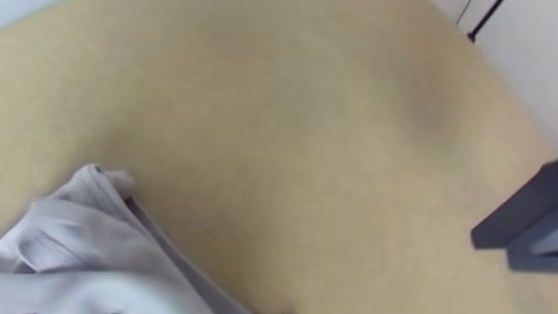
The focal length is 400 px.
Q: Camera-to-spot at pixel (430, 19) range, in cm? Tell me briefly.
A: Estimated at 49.5 cm.
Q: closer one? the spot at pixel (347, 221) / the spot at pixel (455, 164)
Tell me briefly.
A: Going with the spot at pixel (347, 221).
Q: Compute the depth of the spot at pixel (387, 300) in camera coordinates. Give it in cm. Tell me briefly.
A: I'd estimate 27.1 cm.
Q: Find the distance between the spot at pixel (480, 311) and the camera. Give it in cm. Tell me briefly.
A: 30.0 cm.
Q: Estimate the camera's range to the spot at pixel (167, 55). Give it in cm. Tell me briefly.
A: It's 30.9 cm away.
